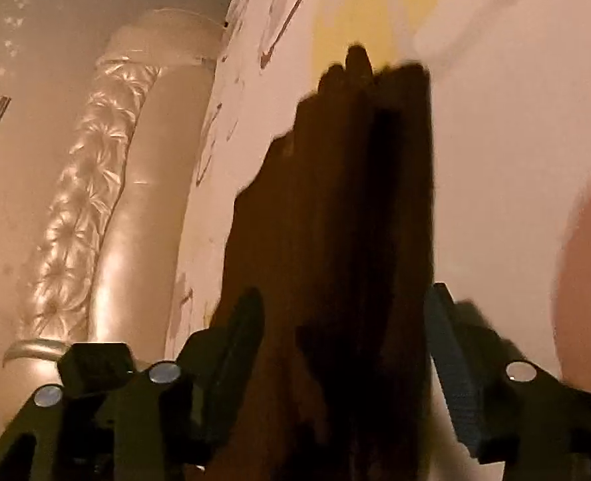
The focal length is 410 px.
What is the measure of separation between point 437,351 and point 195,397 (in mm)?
60

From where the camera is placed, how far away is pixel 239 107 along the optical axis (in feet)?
2.367

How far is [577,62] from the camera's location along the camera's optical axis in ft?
0.269

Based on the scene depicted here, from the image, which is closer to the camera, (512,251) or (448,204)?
(512,251)

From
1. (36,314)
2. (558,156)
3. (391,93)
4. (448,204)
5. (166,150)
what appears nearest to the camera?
(558,156)

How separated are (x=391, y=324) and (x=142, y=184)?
1384 mm

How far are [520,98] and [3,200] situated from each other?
1.888 m

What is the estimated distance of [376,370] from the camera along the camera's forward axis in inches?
5.57

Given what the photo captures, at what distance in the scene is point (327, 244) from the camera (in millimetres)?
156

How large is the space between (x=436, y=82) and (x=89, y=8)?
2.478 m

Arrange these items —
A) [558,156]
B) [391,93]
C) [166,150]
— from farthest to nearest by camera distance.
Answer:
[166,150], [391,93], [558,156]

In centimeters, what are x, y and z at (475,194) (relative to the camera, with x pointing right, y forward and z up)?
(5.6, 11.9, 1.3)

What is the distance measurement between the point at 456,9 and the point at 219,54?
1725 millimetres

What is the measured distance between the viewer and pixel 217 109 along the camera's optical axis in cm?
115.8

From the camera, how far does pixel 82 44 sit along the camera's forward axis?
1.791 m

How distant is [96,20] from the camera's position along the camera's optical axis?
1868 mm

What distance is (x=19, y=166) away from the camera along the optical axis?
1.506 metres

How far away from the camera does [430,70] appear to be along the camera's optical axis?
153 millimetres

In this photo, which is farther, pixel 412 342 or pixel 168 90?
pixel 168 90

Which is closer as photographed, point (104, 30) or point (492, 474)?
point (492, 474)

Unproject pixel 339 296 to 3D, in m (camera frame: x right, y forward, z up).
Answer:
(0.016, 0.151, -0.021)

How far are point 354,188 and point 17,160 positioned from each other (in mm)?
1880

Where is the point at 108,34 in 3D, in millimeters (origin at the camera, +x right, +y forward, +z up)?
(-1048, 1853, 1059)
